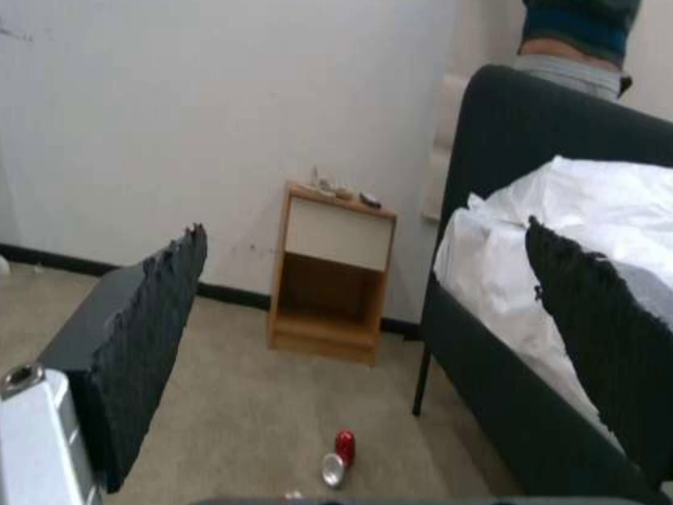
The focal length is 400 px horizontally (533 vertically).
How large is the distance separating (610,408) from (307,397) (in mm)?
1141

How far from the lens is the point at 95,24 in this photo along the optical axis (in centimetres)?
139.7

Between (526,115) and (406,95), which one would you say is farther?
(406,95)

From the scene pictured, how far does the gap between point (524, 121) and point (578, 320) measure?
3.812 feet

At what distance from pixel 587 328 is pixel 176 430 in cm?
99.1

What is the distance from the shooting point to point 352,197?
1421mm

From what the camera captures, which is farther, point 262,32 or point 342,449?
point 262,32

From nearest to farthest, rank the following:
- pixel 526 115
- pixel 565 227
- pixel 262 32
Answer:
pixel 565 227 → pixel 526 115 → pixel 262 32

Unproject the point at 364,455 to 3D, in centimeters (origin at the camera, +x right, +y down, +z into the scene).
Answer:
(7.4, 39.7, 102.7)

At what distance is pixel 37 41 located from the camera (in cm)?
137.6

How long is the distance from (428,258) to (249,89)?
0.93 m

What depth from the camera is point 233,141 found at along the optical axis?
1.54 meters

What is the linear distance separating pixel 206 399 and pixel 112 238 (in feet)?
2.53

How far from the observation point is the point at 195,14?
1.44 metres

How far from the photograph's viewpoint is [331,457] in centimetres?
91.2

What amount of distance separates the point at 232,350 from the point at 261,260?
391 mm

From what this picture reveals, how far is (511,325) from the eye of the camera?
0.74m

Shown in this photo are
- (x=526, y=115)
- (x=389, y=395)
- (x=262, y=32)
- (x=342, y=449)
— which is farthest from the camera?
(x=262, y=32)

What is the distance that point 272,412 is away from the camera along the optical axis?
108.2cm

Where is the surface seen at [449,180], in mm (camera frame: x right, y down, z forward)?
(334, -161, 1147)

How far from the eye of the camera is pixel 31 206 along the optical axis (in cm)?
145.3

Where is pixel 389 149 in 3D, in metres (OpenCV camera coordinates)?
(0.226, -0.328, 1.645)
